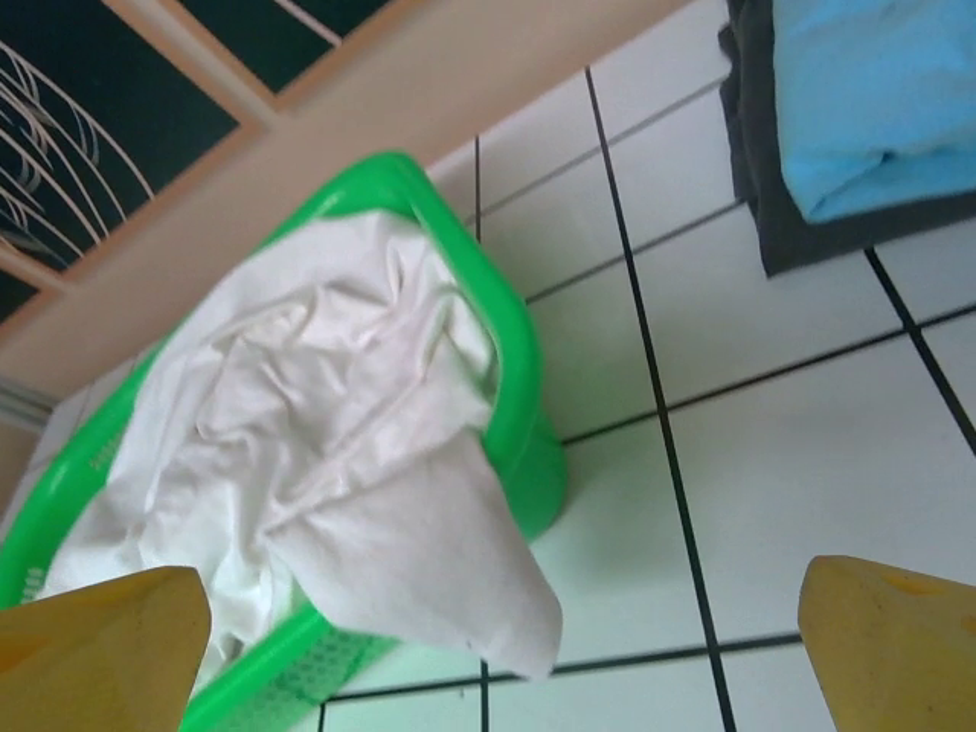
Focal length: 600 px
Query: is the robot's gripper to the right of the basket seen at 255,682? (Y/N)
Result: Y
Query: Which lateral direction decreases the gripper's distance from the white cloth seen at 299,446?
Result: Left
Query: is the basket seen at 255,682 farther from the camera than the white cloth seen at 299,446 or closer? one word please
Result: Closer
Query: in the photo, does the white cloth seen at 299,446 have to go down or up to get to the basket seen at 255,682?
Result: Down
